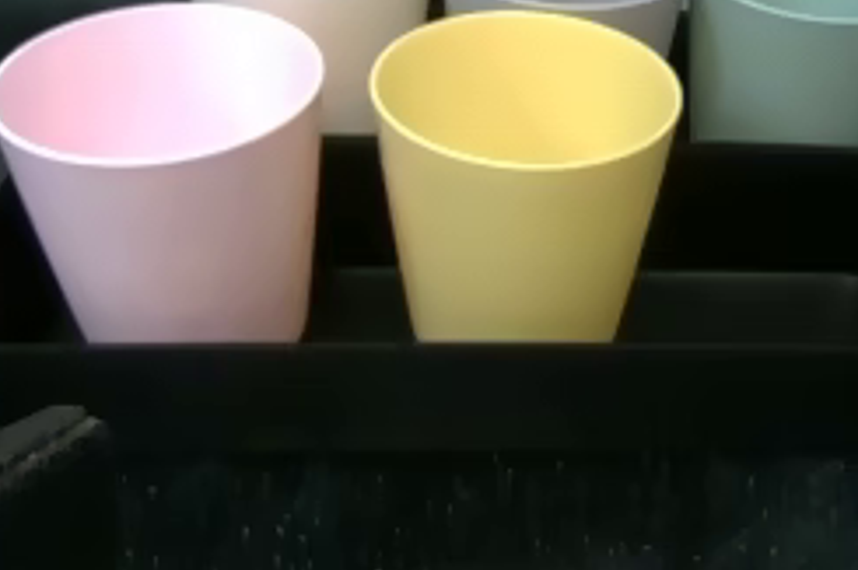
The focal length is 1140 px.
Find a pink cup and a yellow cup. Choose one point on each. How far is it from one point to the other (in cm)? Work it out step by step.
Pink cup: pixel (148, 110), depth ~ 28.8 cm
Yellow cup: pixel (530, 99), depth ~ 30.7 cm
Difference across the image ~ 9.6 cm
Depth difference = 30.7 - 28.8 = 1.9 cm
Straight-line distance = sqrt(difference across the image**2 + depth difference**2) = sqrt(9.6**2 + 1.9**2) = 9.8 cm
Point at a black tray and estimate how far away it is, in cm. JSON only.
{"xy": [842, 365], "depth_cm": 27.2}
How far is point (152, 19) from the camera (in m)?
0.286
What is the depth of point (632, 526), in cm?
27.9
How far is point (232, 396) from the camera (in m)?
0.263
